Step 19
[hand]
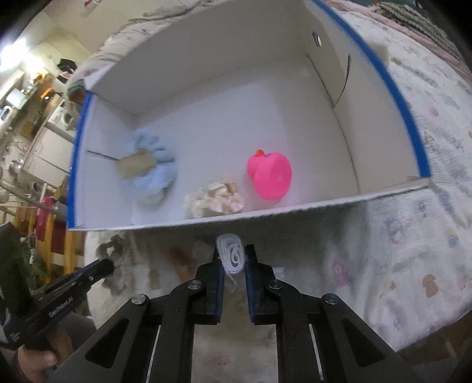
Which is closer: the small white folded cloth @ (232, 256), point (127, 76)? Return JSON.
{"estimate": "small white folded cloth @ (232, 256)"}
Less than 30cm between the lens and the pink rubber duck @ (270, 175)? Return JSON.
{"estimate": true}
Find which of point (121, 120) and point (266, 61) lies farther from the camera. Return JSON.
{"estimate": "point (121, 120)"}
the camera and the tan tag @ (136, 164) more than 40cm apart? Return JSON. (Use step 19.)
{"estimate": false}
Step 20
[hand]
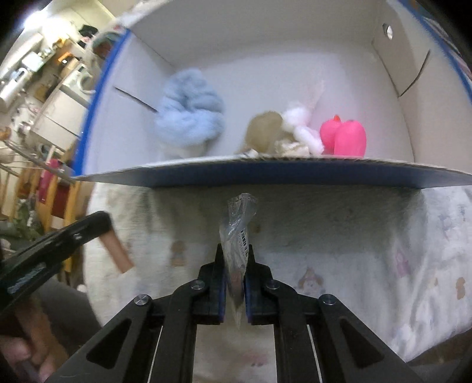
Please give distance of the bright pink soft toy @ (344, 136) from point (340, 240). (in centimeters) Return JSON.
{"estimate_cm": 9.0}
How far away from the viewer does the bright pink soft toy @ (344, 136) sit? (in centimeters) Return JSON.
{"estimate_cm": 12.5}
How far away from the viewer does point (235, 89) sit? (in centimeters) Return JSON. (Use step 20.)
{"estimate_cm": 19.9}
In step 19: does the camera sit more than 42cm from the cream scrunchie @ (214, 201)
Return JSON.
{"estimate": false}
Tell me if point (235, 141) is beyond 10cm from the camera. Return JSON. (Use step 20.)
{"estimate": true}
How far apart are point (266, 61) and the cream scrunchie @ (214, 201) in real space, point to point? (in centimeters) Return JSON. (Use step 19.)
{"estimate_cm": 21.8}
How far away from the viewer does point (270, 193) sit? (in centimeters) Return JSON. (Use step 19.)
{"estimate_cm": 17.1}
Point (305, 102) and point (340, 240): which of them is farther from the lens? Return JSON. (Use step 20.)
{"estimate": "point (305, 102)"}
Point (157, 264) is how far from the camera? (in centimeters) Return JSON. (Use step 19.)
{"estimate_cm": 21.3}
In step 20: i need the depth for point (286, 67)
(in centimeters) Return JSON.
{"estimate_cm": 17.5}
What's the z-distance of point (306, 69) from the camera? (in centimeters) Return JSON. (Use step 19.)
{"estimate_cm": 18.4}
